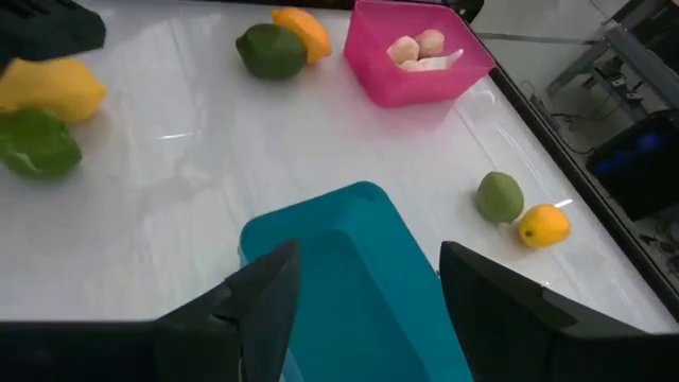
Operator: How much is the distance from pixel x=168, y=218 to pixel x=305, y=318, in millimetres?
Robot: Around 137 millimetres.
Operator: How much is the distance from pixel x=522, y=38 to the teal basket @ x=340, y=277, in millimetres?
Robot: Around 3194 millimetres.
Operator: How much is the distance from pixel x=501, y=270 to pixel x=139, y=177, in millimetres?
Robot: Around 291 millimetres.
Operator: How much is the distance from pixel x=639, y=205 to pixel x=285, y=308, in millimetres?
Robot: Around 2649 millimetres.
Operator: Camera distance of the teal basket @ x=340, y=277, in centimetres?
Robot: Around 30.3 centimetres.
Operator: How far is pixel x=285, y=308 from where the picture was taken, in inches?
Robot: Around 3.3 inches.
